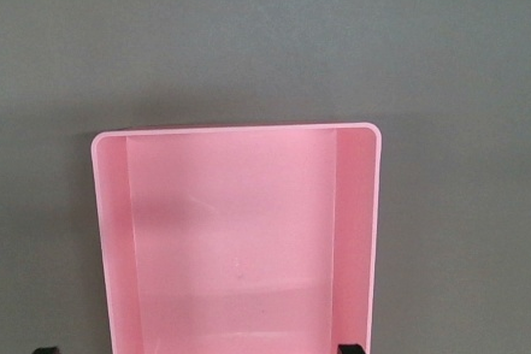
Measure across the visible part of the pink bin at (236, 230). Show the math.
Physical size ~ 24.3 cm
Edge pixels: (107, 294), (372, 278)
Size in the image = sqrt((372 - 107)**2 + (294 - 278)**2) = 265 px
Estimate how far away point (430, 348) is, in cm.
55.4
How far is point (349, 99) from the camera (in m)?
0.478
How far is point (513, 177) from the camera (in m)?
0.506
